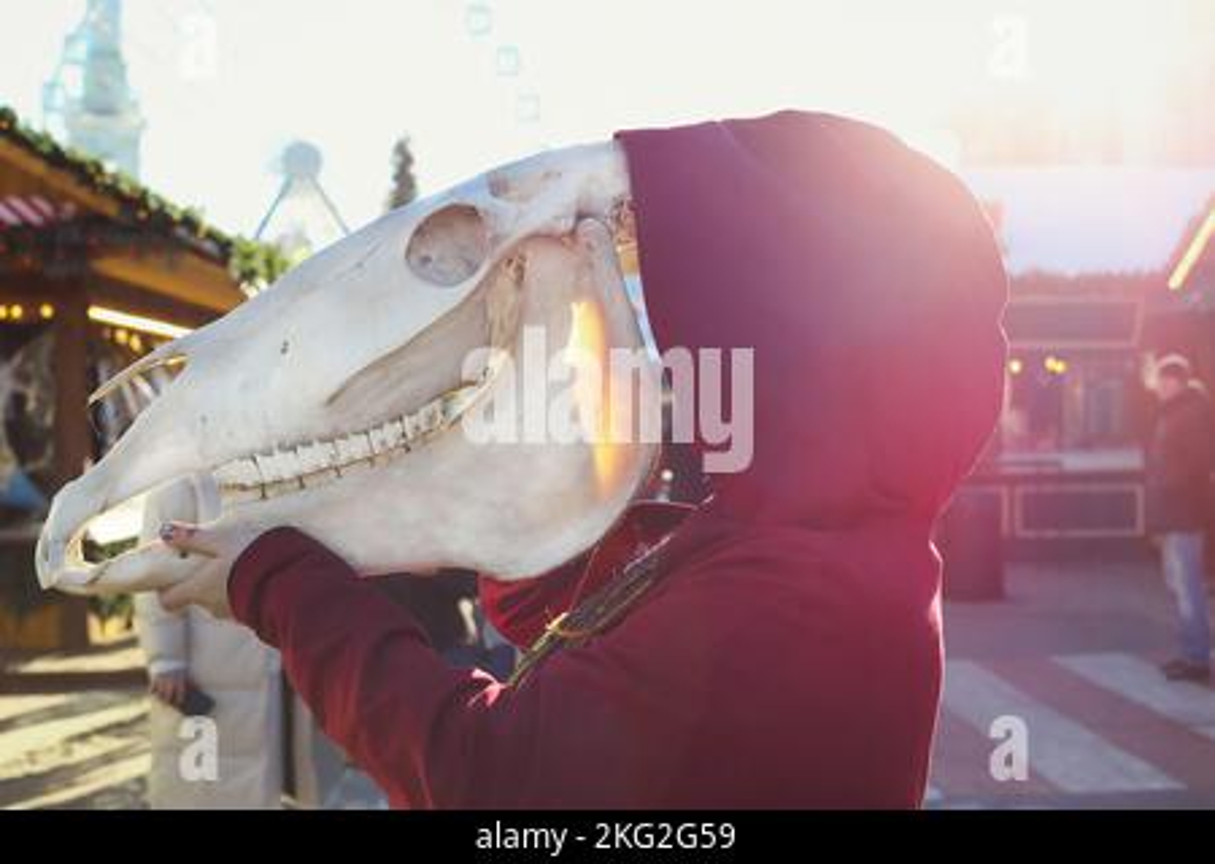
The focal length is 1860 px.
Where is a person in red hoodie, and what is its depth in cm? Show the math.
Location: (730, 573)
Edge pixels: (446, 800), (981, 217)
Size in pixels = sqrt((981 - 446)^2 + (800 - 217)^2) = 791 px
True size: about 69.5 cm
Depth = focal length * true size / size in pixels = 1860 * 69.5 / 791 = 163.4 cm
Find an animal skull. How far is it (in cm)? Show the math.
Location: (395, 392)
Edge pixels: (39, 554), (622, 284)
Size in pixels = sqrt((622 - 39)^2 + (554 - 284)^2) = 642 px
True size: about 58.2 cm
Depth = focal length * true size / size in pixels = 1860 * 58.2 / 642 = 168.6 cm
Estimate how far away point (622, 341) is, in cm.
168.5
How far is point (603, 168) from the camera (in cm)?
169.8
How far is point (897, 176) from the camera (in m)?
1.698
